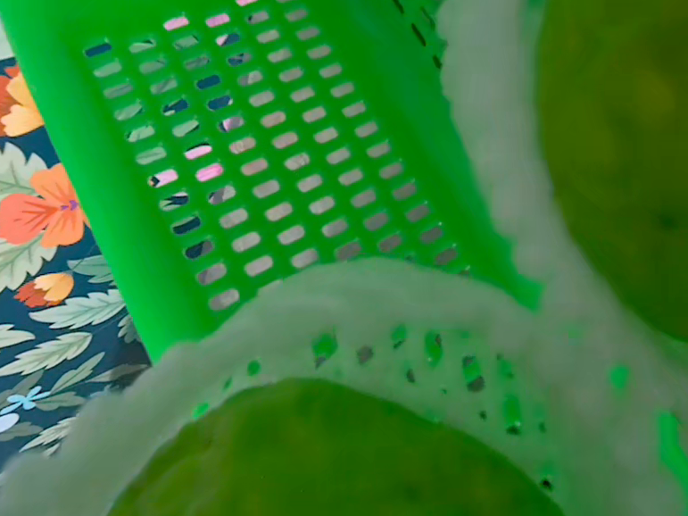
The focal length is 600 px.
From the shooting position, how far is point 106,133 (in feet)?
0.552

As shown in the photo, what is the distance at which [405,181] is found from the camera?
0.180 metres

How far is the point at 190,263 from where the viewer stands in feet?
0.525

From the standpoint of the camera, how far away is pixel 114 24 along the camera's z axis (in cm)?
18.1

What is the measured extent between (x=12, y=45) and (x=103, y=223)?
64 mm

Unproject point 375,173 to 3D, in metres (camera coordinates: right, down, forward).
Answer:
(0.009, -0.024, 0.179)

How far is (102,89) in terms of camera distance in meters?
0.173

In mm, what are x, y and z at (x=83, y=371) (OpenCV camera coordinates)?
(-228, 93, 514)

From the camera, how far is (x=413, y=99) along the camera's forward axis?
0.604 ft

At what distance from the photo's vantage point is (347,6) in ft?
0.635

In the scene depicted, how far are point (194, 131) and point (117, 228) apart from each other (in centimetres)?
3.5

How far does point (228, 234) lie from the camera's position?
0.541 feet

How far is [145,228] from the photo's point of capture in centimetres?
16.1

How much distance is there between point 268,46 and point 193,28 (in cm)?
2.4

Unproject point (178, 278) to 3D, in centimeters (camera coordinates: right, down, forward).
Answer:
(-4.4, 0.5, 15.8)
